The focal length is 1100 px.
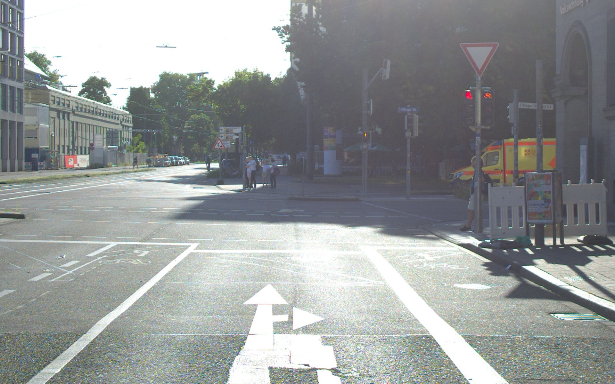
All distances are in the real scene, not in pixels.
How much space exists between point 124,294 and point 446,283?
4432 millimetres

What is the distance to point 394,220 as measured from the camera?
30.3 meters

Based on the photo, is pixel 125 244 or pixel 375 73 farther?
pixel 375 73

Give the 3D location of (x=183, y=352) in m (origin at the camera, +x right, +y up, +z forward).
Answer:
(-0.96, -1.29, 8.70)

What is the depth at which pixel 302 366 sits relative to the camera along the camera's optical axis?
826cm

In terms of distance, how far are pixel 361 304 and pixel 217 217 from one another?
17.3 meters

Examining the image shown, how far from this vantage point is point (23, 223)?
2454 centimetres

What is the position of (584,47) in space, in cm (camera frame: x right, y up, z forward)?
(729, 365, 2864)

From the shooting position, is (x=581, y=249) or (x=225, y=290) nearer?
(x=225, y=290)

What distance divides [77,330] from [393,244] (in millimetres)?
12319

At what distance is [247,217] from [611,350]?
2087 cm

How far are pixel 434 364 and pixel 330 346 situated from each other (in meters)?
1.08

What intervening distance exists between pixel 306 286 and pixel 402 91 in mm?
47263

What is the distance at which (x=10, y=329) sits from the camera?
386 inches

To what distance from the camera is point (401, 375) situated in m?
8.03

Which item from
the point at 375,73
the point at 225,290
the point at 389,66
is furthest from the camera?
the point at 389,66

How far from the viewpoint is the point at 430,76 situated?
2315 inches

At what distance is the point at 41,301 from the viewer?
1158 cm

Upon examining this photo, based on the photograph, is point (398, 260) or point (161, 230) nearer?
point (398, 260)

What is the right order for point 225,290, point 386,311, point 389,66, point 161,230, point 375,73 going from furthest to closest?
1. point 389,66
2. point 375,73
3. point 161,230
4. point 225,290
5. point 386,311

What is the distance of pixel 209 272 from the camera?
15.3 m

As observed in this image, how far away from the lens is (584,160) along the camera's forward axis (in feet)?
95.5

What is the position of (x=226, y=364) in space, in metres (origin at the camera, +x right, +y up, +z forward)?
(-0.59, -1.32, 8.26)
